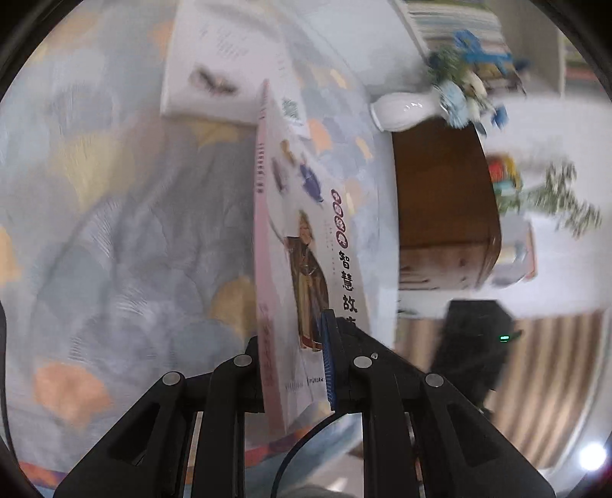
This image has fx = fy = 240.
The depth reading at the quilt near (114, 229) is 4.0 inches.
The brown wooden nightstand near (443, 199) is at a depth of 17.8 inches.
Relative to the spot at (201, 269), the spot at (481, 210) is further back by 9.6 inches.
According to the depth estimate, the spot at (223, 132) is 6.3 inches from the camera.
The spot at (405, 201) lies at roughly 20.2 inches from the camera.
